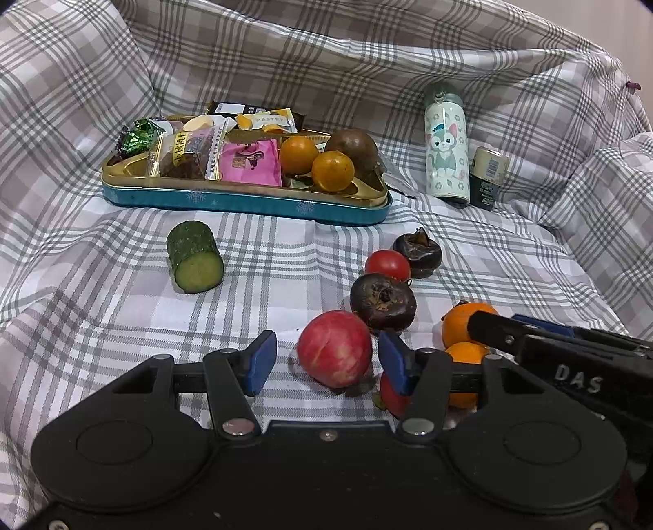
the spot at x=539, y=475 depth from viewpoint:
1.5 inches.
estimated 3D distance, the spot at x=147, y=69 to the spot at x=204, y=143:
9.2 inches.
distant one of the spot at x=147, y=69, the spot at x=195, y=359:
The spot at x=147, y=69.
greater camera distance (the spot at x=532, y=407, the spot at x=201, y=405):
The spot at x=201, y=405.
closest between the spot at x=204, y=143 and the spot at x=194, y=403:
The spot at x=194, y=403.
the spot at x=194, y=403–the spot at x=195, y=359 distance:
1.1 inches.
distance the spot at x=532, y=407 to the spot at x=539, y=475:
0.9 inches.
